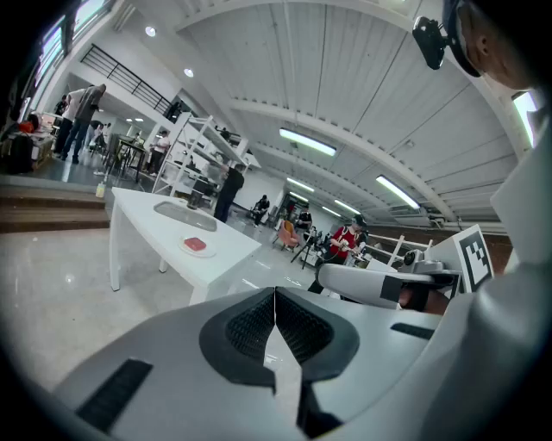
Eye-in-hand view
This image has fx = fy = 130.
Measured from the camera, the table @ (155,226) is 0.42 meters away.
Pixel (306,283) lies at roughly 2.49 meters from the camera.
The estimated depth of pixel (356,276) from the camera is 0.10 meters.
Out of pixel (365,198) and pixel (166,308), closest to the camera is pixel (166,308).
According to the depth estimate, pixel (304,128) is 2.30 meters from the camera.
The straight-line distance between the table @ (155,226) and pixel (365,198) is 4.83 meters.
